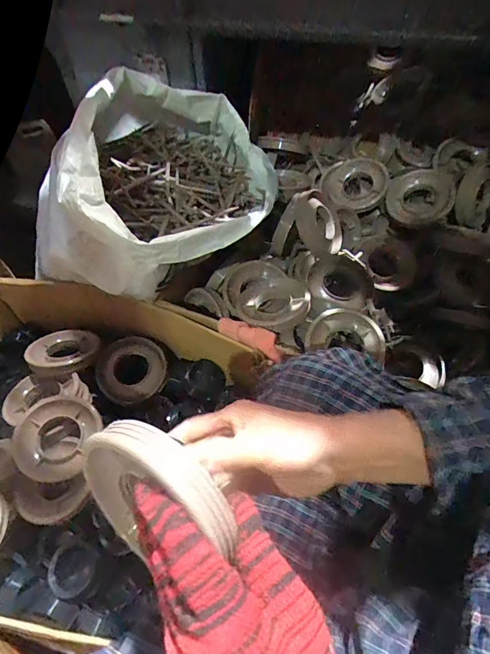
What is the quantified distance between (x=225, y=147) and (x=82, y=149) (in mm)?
346

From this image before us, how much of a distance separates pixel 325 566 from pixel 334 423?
0.231 metres

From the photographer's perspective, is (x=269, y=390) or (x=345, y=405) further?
(x=269, y=390)

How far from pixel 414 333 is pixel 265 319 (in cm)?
30.5

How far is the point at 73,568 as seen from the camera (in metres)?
0.548

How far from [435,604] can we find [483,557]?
14.1cm

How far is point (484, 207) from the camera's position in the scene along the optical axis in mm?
829

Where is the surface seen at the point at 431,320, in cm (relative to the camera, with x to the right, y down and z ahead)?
(34.5, -1.1, 72.6)

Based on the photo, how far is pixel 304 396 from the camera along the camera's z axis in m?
0.481

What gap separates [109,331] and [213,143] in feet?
1.480

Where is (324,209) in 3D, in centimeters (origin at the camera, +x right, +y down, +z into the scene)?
(15.0, -22.3, 74.5)

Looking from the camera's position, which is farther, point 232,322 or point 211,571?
point 232,322

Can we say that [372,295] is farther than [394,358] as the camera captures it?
Yes

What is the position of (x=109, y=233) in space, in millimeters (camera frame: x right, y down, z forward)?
(-180, -123, 520)

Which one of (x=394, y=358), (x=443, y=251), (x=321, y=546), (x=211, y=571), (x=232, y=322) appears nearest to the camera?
(x=211, y=571)

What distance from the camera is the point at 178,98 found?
0.719m

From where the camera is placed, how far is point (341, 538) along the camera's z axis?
0.437 metres

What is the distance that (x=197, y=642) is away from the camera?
0.656 feet

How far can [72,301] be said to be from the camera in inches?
29.83

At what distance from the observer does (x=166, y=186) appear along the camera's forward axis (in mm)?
640

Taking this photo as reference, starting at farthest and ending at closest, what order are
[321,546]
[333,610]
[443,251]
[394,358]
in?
[443,251], [394,358], [321,546], [333,610]

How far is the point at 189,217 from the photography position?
0.652m

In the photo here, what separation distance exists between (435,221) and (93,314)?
722mm
